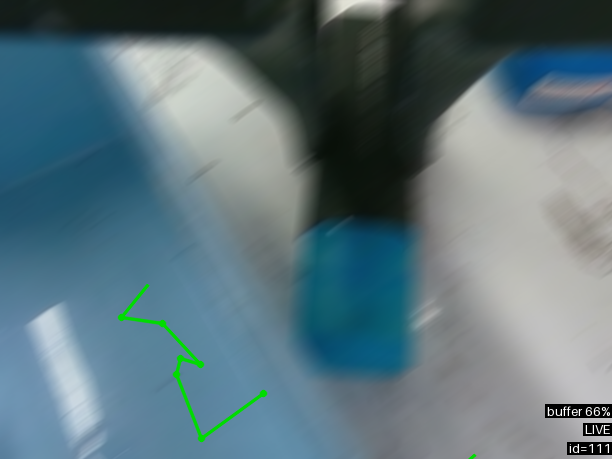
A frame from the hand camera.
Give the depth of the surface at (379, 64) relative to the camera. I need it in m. Approx. 0.139 meters
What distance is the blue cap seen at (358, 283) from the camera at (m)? Approx. 0.117 meters
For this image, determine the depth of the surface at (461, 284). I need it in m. Approx. 0.135 meters
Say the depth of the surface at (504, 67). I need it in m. Approx. 0.151 meters
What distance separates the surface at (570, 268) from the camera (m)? Approx. 0.135 meters
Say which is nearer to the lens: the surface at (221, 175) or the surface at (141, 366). The surface at (141, 366)
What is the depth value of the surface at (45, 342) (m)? Approx. 0.133 meters
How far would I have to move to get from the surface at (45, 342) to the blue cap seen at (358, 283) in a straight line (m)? Approx. 0.077 meters
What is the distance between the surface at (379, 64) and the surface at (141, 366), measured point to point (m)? Approx. 0.096 meters
